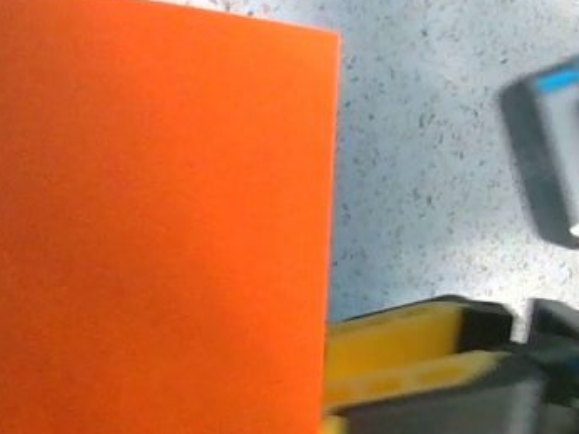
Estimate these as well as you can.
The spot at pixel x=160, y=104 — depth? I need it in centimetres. The camera is 10 cm from the spot at pixel x=160, y=104.
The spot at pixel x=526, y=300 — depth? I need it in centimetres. The camera is 34 cm from the spot at pixel x=526, y=300.
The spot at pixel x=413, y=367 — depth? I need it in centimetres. The camera is 14 cm from the spot at pixel x=413, y=367.
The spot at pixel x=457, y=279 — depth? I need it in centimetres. The camera is 29 cm from the spot at pixel x=457, y=279.
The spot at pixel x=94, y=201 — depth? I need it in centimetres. The camera is 10 cm from the spot at pixel x=94, y=201.
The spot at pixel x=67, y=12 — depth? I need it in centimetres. The camera is 9 cm from the spot at pixel x=67, y=12.
